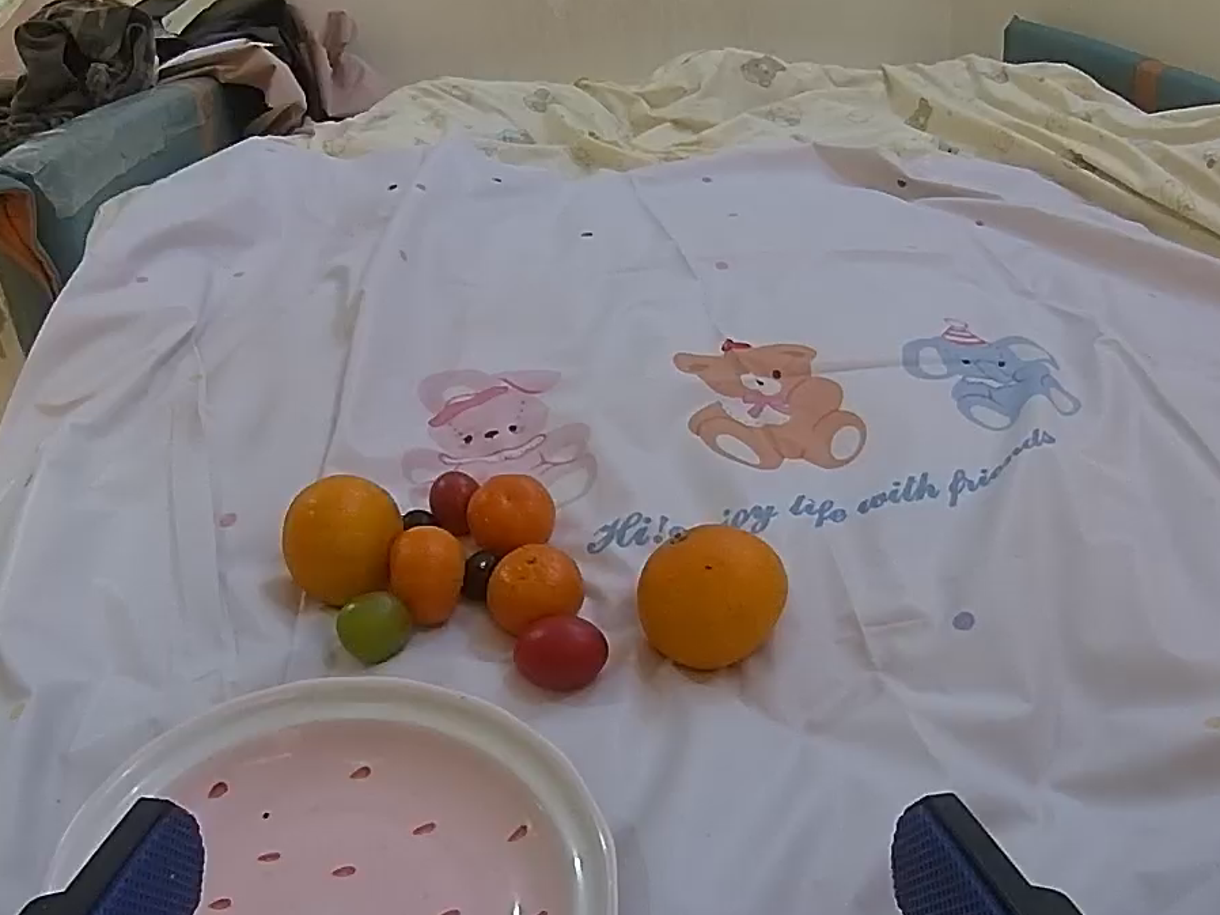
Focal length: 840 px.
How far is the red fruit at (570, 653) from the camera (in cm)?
35.2
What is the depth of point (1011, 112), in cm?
94.4
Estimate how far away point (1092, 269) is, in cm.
62.7
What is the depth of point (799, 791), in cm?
28.6
